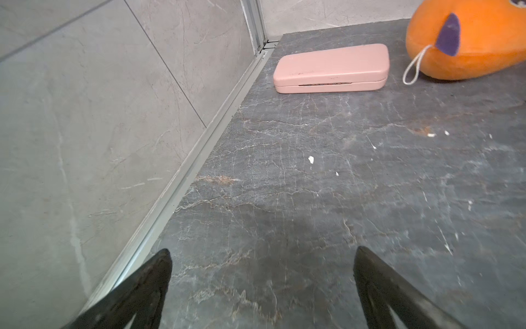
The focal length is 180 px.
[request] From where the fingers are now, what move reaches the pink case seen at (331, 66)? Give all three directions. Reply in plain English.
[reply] In gripper coordinates, the offset from the fingertips to the pink case is 10 centimetres right, 8 centimetres up and 23 centimetres forward.
